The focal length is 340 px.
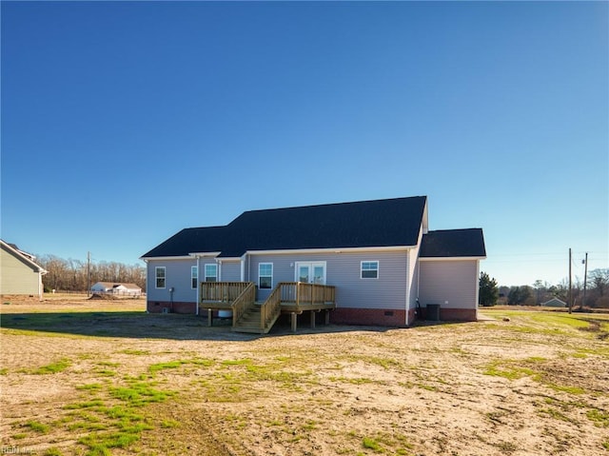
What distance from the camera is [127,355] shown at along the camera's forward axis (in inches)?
371

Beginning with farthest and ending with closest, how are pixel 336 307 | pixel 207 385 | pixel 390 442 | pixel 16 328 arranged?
pixel 336 307 > pixel 16 328 > pixel 207 385 > pixel 390 442

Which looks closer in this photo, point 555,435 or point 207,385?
point 555,435

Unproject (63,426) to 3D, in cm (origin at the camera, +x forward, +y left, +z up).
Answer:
(465, 326, -267)

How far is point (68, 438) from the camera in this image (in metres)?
4.27

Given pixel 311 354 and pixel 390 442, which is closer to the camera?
pixel 390 442

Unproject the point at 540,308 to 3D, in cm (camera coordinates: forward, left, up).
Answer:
(4162, -2849, -978)

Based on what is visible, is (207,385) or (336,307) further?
(336,307)

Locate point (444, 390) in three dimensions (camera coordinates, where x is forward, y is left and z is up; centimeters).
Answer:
(672, -274, -318)

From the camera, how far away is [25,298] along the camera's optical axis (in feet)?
109

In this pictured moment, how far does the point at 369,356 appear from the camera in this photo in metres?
9.97

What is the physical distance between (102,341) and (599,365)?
15016 millimetres

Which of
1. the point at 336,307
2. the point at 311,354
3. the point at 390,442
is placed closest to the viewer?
the point at 390,442

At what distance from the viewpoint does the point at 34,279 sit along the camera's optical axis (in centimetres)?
3425

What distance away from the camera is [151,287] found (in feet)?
79.1

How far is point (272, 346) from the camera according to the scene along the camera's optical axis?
38.2 ft

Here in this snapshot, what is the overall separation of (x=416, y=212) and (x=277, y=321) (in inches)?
389

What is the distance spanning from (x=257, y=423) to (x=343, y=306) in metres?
13.7

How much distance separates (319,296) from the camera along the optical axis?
1672 cm

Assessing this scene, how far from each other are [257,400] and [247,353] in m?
4.39

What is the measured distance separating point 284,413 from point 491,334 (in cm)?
1258

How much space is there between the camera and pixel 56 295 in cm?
4875

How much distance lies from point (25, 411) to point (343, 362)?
21.8ft
